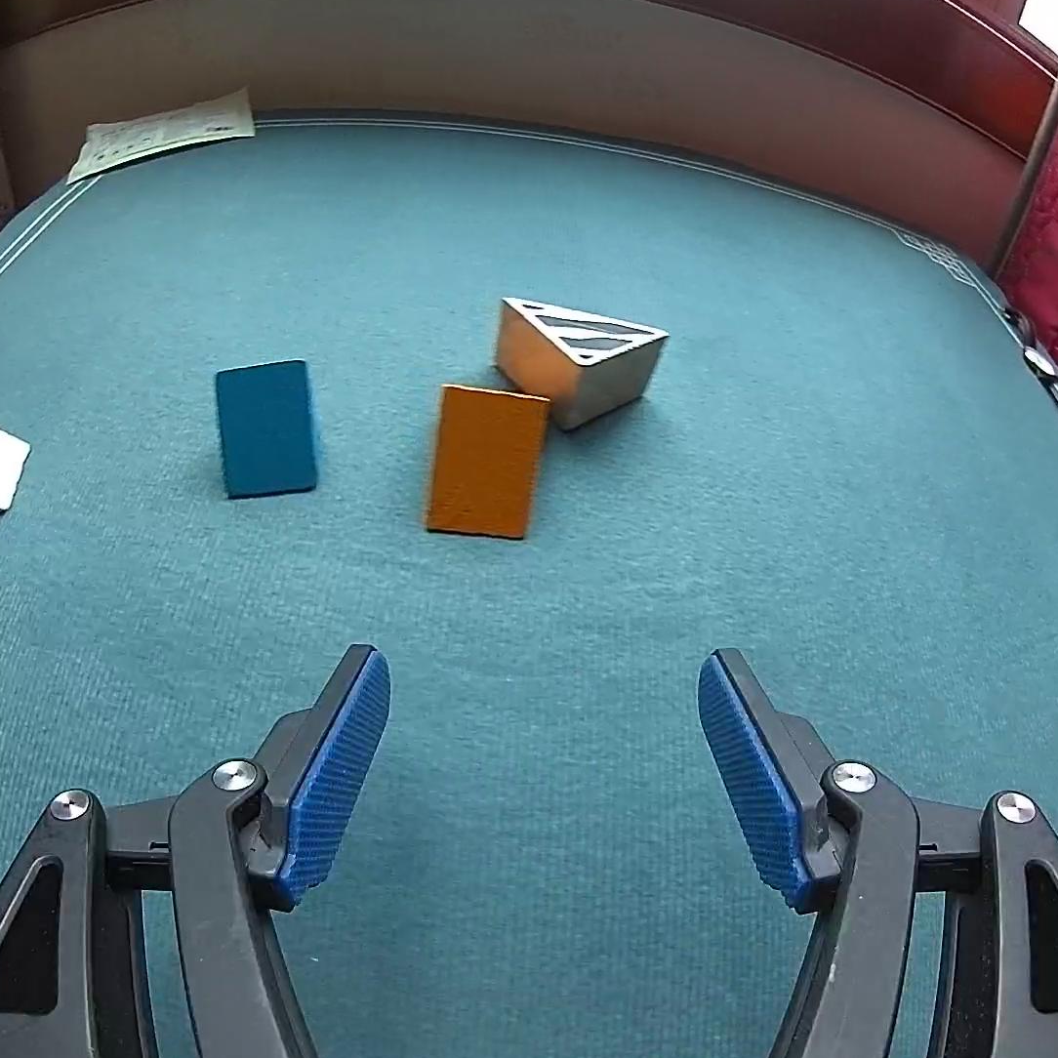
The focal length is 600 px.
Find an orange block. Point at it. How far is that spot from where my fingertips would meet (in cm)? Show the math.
Where the fingertips would meet: pixel (538, 654), depth ≈ 13.1 cm
Orange block: pixel (492, 433), depth ≈ 16.9 cm
Forward = object depth - fingertip depth = 16.9 - 13.1 = 3.8 cm
Right of the fingertips ≈ -1.3 cm
Down from the fingertips ≈ -5.3 cm
Distance = √(forward² + right² + down²) = √(3.8² + (-1.3)² + (-5.3)²) = 6.6 cm
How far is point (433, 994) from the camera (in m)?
0.097
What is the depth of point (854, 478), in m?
0.216
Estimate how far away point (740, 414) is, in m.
0.227
